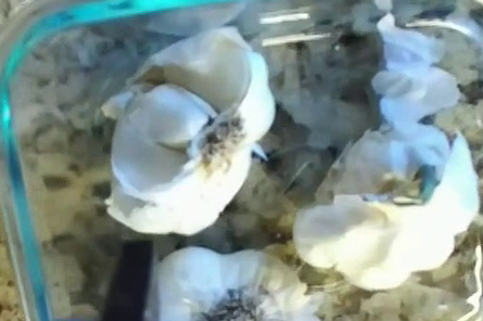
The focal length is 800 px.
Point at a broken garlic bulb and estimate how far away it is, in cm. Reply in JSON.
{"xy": [192, 110], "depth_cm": 21.7}
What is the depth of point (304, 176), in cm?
25.9
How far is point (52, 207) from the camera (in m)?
0.262
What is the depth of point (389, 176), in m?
0.217
